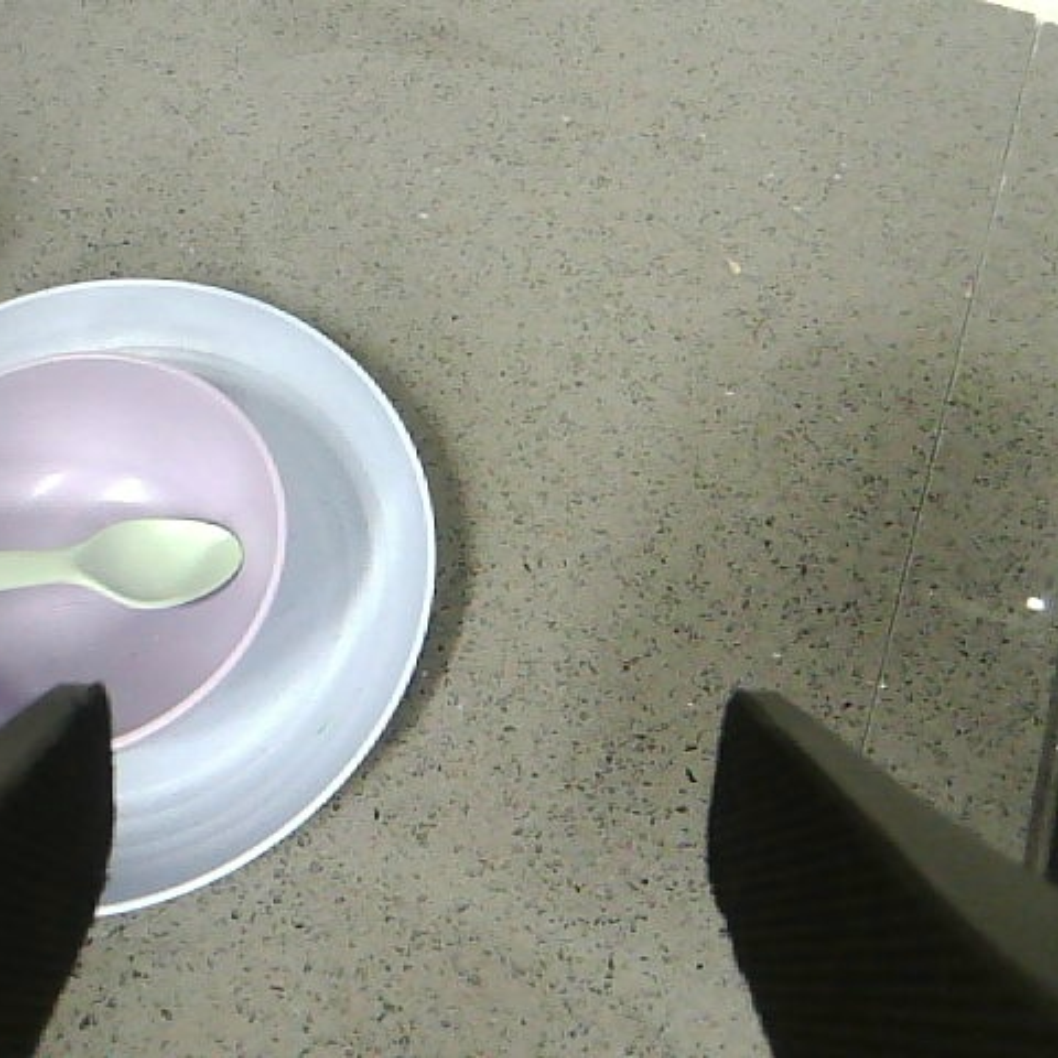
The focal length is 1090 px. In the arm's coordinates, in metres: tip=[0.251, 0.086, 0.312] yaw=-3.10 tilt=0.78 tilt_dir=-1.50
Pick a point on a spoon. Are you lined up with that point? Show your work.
Spoon: pixel (150, 563)
Spot straight below the gripper: (428, 902)
Error right in the picture ~ -0.093 m
Error up in the picture ~ 0.104 m
Picture right, in the arm's axes = (cos(yaw), sin(yaw)) = (cos(-3.10), sin(-3.10)) = (-0.999, -0.042)
Picture up, in the arm's axes = (-sin(yaw), cos(yaw)) = (0.042, -0.999)
Move = error right * picture right + error up * picture up = -0.093 * (-0.999, -0.042) + 0.104 * (0.042, -0.999) = (0.097, -0.100) m
Goal = tip + move = (0.251, 0.086) + (0.097, -0.100) = (0.348, -0.014) m
Distance to move = sqrt(0.097**2 + (-0.100)**2) = 0.139 m
Lined up (within 0.02 m)? 0.139 >= 0.02, so no
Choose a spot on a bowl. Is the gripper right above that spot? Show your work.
Bowl: pixel (62, 446)
Spot straight below the gripper: (428, 902)
Error right in the picture ~ -0.127 m
Error up in the picture ~ 0.145 m
Picture right, in the arm's axes = (cos(yaw), sin(yaw)) = (cos(-3.10), sin(-3.10)) = (-0.999, -0.042)
Picture up, in the arm's axes = (-sin(yaw), cos(yaw)) = (0.042, -0.999)
Move = error right * picture right + error up * picture up = -0.127 * (-0.999, -0.042) + 0.145 * (0.042, -0.999) = (0.133, -0.140) m
Goal = tip + move = (0.251, 0.086) + (0.133, -0.140) = (0.384, -0.054) m
Distance to move = sqrt(0.133**2 + (-0.140)**2) = 0.193 m
Lined up (within 0.02 m)? 0.193 >= 0.02, so no
